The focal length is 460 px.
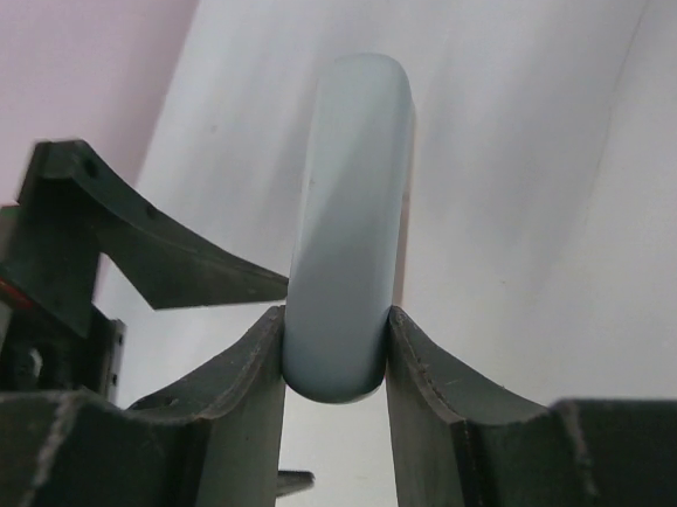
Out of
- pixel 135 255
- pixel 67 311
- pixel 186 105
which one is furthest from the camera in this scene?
pixel 186 105

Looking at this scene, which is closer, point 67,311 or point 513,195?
point 67,311

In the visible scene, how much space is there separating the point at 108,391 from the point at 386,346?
14.3 centimetres

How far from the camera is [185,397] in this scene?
3.07 inches

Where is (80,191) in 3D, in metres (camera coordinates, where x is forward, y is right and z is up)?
(0.172, -0.097, 0.024)

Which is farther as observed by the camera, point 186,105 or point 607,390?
point 186,105

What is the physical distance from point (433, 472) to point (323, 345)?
0.051 metres

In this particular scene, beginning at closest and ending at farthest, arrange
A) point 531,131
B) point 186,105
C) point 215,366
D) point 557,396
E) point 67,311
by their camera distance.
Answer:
point 215,366
point 67,311
point 557,396
point 531,131
point 186,105

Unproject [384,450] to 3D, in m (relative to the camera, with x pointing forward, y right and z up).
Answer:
(0.294, 0.030, -0.128)

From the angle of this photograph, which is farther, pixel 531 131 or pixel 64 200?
pixel 531 131

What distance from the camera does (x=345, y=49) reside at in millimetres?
368

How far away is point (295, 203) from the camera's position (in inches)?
14.82

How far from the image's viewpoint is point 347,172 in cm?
12.3

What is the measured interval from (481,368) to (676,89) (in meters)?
0.176

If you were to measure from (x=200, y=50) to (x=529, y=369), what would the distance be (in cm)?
45.7

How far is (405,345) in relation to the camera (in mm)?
109

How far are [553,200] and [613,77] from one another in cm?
7.1

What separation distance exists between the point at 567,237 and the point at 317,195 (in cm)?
18.1

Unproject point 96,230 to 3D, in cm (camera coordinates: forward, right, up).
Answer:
(19.1, -10.1, 1.0)

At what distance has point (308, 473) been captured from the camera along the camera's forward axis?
0.633ft

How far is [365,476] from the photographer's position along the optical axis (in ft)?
0.981

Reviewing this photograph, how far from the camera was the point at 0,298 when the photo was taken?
0.147 m

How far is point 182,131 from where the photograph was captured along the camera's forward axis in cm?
49.6
